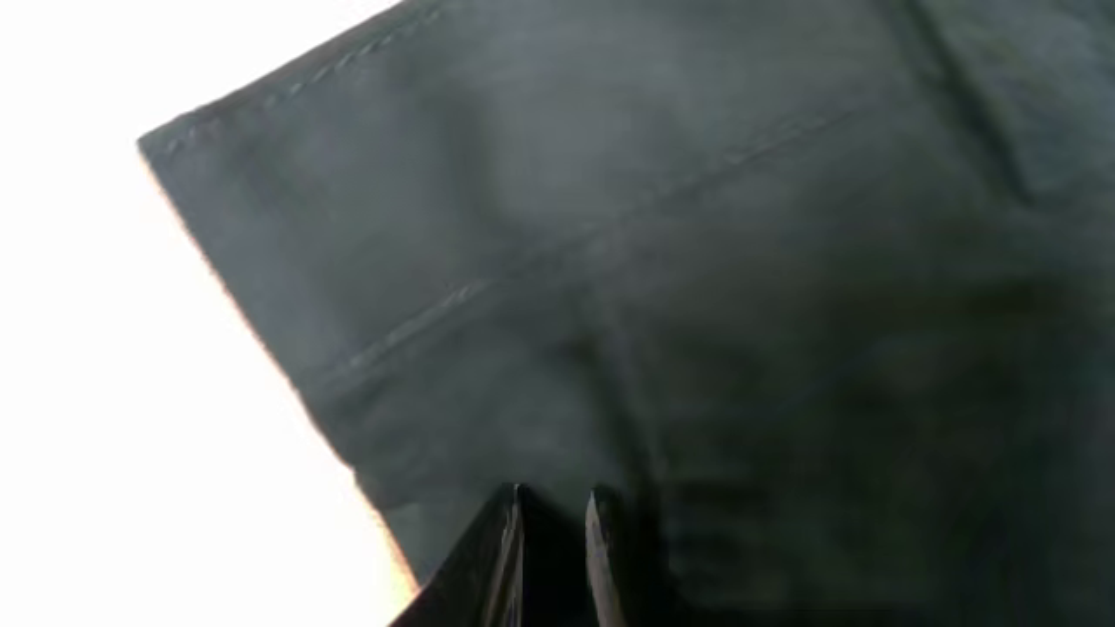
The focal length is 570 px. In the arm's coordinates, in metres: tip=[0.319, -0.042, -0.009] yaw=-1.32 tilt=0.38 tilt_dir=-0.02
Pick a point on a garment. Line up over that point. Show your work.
Garment: at (668, 249)
Where the gripper would land: (549, 499)
Offset right in the picture: about 0.020 m
Offset up in the picture: about 0.045 m
Picture right, in the arm's axes = (cos(yaw), sin(yaw)) = (cos(-1.32), sin(-1.32)) = (0.248, -0.969)
Picture up, in the arm's axes = (-sin(yaw), cos(yaw)) = (0.969, 0.248)
Move = offset right * picture right + offset up * picture up = 0.020 * (0.248, -0.969) + 0.045 * (0.969, 0.248) = (0.049, -0.008) m
New position = tip + move = (0.319, -0.042) + (0.049, -0.008) = (0.368, -0.050) m
Distance to move = sqrt(0.049^2 + (-0.008)^2) = 0.050 m
Lined up before the move (within 0.02 m)? 0.050 >= 0.02, so no
